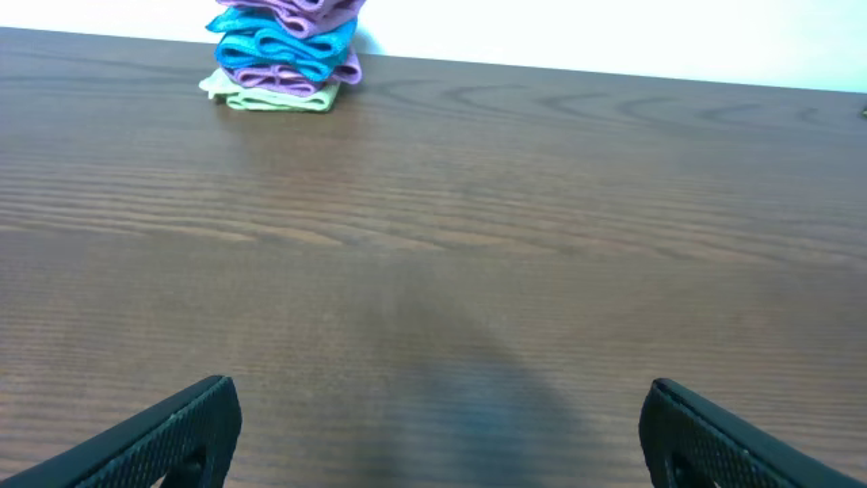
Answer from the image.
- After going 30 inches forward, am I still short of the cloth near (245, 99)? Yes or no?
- No
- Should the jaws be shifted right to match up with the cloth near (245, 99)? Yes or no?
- No
